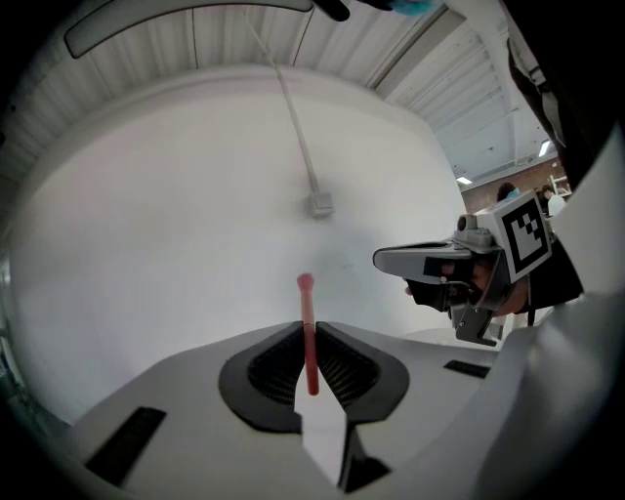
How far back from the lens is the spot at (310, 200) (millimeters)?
557
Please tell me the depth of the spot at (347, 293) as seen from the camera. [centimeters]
58.5
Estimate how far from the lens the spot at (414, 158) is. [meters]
0.929
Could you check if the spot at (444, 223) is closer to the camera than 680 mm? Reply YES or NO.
NO
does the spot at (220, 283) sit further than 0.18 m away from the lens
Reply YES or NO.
YES
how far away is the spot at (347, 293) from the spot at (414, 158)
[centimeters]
119.5
